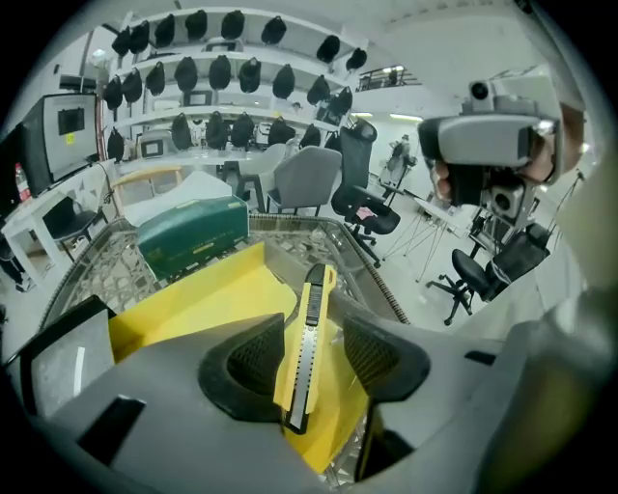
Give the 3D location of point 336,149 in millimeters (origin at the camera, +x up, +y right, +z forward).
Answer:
(737, 188, 989)

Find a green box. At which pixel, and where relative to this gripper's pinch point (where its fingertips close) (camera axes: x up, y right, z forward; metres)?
[188,236], offset (0.064, -0.169, 0.047)

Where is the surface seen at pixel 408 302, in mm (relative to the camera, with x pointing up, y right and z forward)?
(-503, 846, 1088)

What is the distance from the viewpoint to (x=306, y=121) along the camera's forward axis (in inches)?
37.80

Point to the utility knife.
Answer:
(306,327)

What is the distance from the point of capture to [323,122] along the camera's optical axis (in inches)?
39.85

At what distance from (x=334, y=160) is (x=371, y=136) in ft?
1.850

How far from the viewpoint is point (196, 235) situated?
0.546 ft

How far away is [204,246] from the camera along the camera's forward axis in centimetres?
18.3

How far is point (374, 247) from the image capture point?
1576mm

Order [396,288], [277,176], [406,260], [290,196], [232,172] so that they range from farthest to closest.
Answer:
[406,260] → [396,288] → [232,172] → [290,196] → [277,176]

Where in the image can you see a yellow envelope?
(193,304)

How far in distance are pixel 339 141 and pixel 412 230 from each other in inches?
79.75

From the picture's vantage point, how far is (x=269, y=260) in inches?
7.91

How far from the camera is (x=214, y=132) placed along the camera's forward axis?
2.410 ft

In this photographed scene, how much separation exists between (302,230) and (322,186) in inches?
27.42

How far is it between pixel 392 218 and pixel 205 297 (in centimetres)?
126.7

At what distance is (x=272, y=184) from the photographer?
824mm

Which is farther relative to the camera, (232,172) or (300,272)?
(232,172)

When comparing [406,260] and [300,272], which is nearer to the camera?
[300,272]
